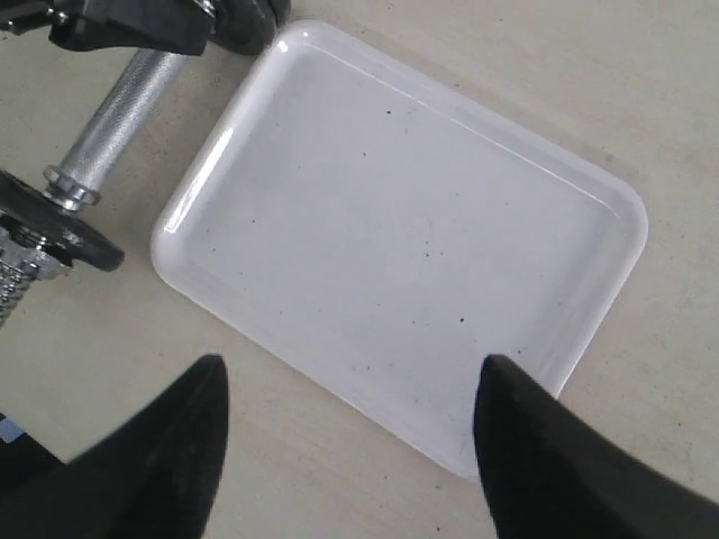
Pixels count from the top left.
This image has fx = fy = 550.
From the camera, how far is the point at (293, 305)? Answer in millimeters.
351 mm
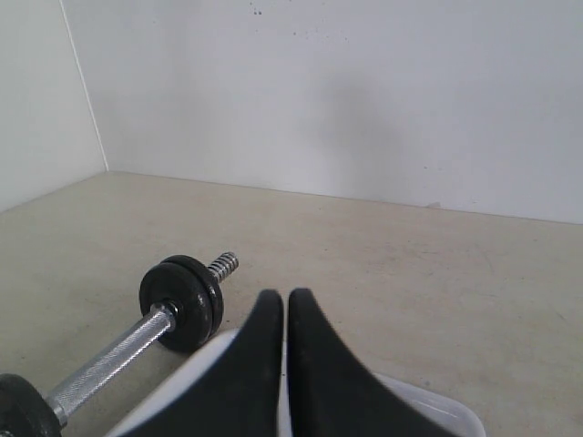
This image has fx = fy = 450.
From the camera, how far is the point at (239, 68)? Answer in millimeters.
795 mm
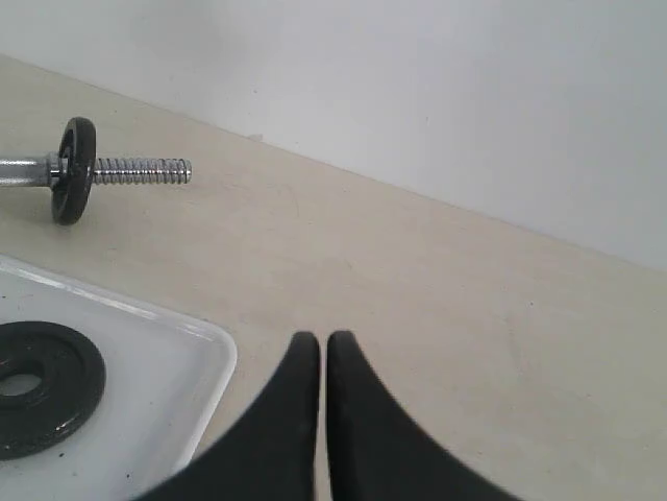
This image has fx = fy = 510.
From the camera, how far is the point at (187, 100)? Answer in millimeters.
696 mm
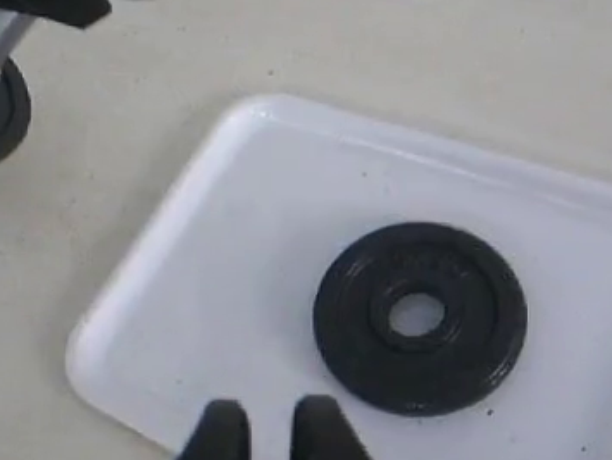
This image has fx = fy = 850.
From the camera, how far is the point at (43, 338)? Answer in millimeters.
433 mm
